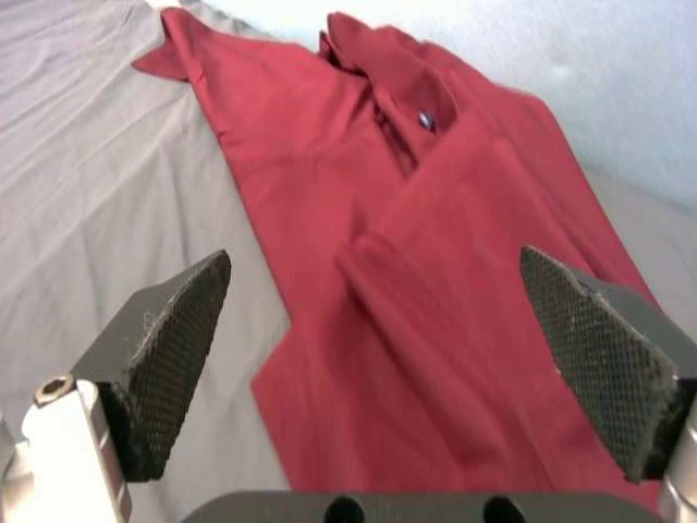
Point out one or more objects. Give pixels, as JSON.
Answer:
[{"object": "shirt", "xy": [436, 274]}]

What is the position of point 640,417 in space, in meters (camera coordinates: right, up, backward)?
(0.060, -0.023, -0.070)

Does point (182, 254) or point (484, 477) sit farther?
point (182, 254)

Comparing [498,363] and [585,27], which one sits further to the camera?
[585,27]

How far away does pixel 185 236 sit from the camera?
1.005 ft

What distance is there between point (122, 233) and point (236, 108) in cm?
14.0

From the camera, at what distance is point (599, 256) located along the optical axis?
290 mm

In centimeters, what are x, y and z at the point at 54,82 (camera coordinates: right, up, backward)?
(-34.3, 16.1, -41.2)

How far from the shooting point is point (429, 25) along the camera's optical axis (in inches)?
18.22

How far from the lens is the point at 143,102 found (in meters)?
0.398

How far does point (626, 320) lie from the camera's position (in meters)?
0.076

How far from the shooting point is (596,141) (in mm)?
408

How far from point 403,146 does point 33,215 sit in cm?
35.1

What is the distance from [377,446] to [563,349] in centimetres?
14.5

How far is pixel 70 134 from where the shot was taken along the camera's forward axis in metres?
0.370

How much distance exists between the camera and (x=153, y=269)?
29.0 cm

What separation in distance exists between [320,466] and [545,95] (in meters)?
0.406
